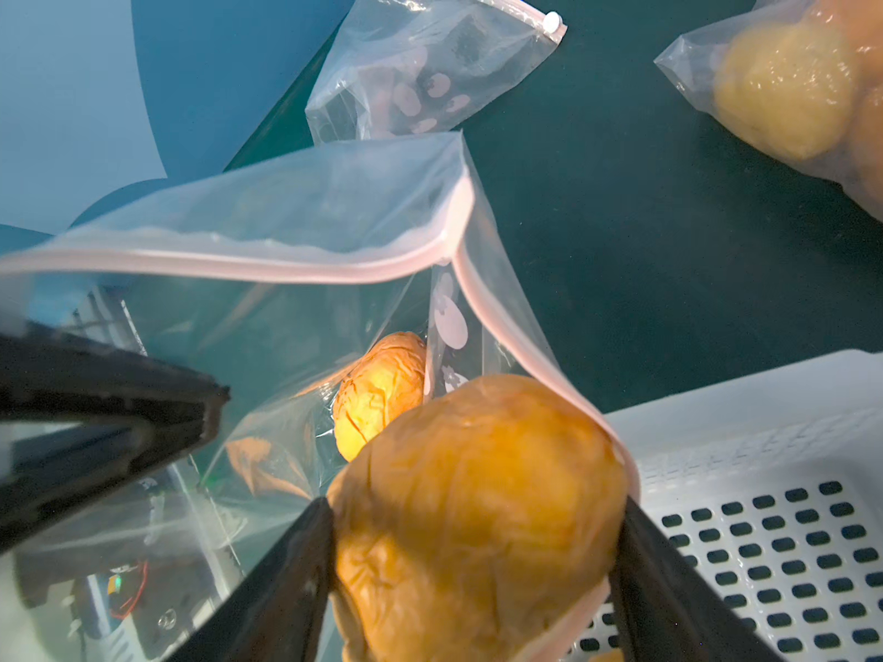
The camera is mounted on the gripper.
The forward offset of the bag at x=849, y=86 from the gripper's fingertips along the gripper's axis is 16 cm.
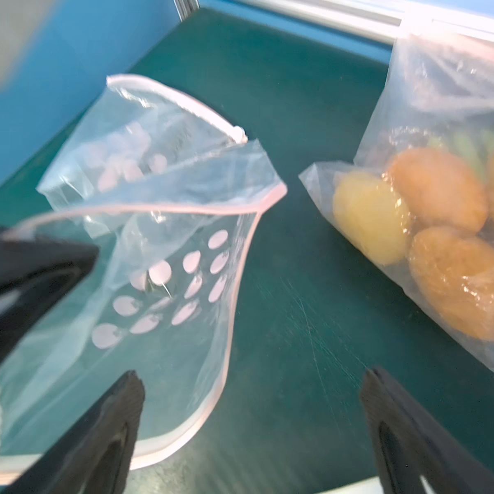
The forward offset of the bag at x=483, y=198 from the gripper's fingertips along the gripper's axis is 14 cm.
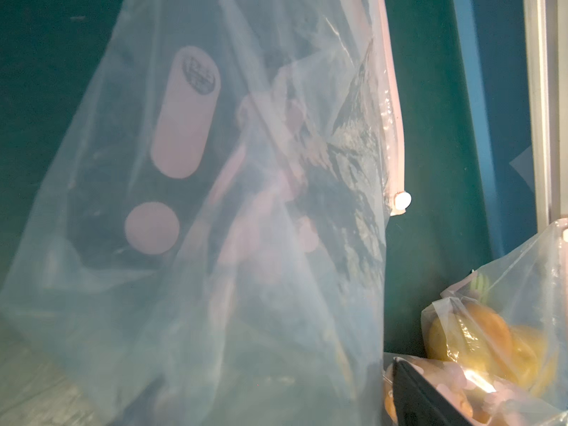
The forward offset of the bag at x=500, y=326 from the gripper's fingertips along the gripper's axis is 12 cm.
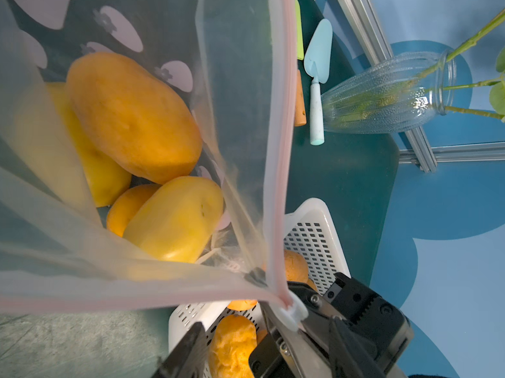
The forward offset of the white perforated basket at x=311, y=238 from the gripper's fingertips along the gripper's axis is 20 cm.
